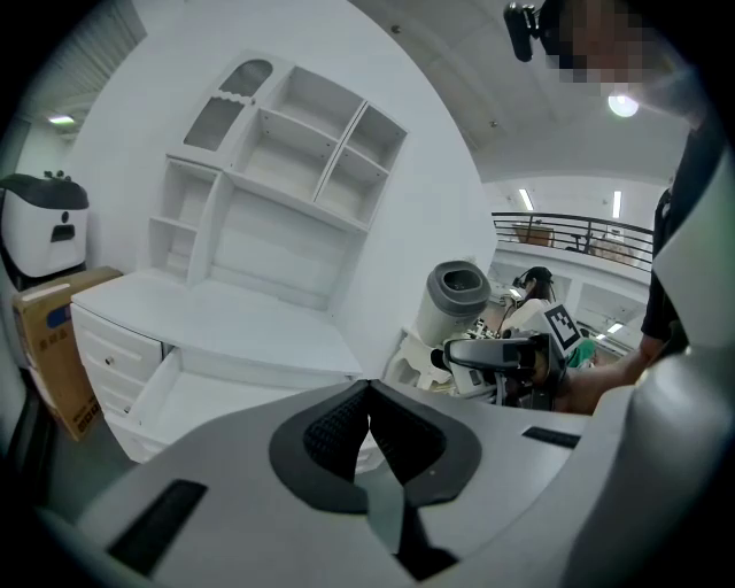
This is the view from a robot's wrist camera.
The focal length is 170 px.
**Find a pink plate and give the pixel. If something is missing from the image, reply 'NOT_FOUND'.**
NOT_FOUND

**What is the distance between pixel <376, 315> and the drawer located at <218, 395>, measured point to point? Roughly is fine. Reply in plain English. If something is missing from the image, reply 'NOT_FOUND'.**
The distance separating pixel <376, 315> and the drawer located at <218, 395> is roughly 42 inches.

